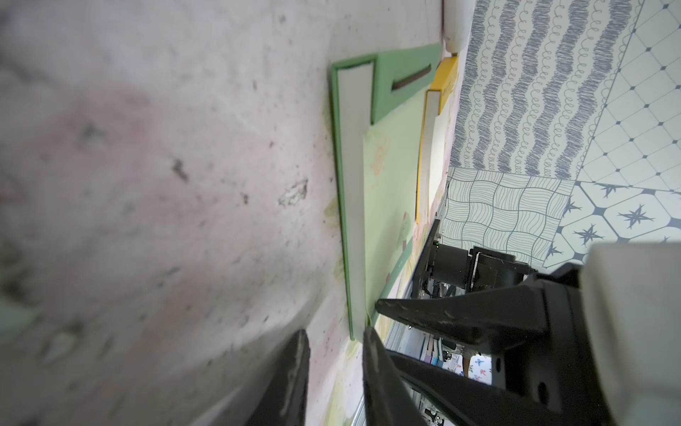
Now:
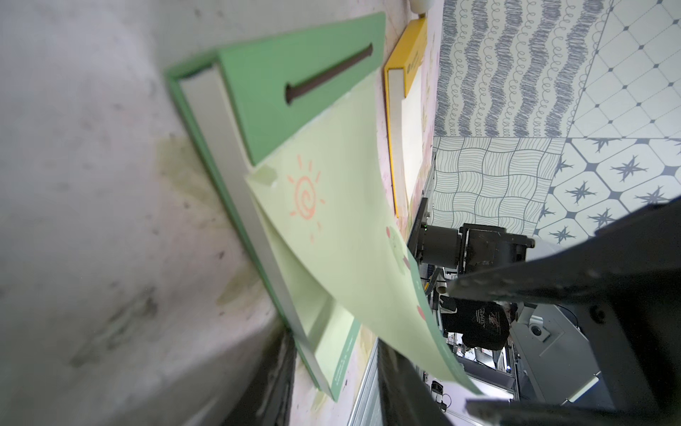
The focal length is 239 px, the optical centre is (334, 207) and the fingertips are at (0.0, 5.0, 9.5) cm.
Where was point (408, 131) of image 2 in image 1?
[436, 147]
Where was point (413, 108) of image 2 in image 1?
[442, 127]
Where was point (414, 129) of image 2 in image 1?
[439, 147]
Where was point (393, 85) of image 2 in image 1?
[431, 103]
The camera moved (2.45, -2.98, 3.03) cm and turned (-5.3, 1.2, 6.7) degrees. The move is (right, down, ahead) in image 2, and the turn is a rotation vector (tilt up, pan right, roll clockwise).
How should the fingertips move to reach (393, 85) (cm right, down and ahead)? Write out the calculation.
Match in image 1: (431, 103)
Lens distortion: small
Without the rotation = (431, 103) rotated by (5.3, -1.2, -6.7) degrees = (415, 66)
Parallax in x = 415 - 393 = 22 px
Pixels from centre = 415 - 334 = 81 px
Depth = (focal length * move right - pixels from centre * move ahead) / parallax = (239 * 2.45 - 81 * 3.03) / 22 = (585.55 - 245.43) / 22 = 340.12 / 22 = 15.5 cm
Right of the camera: about 3.8 cm
Down from the camera: about -7.4 cm
From the fingertips = (right, down, depth) - fingertips = (3.8, -7.4, 15.5) - (0.0, 5.0, 9.5) = (3.8, -12.4, 6.0) cm
Would closing now pinch that exact spot? no
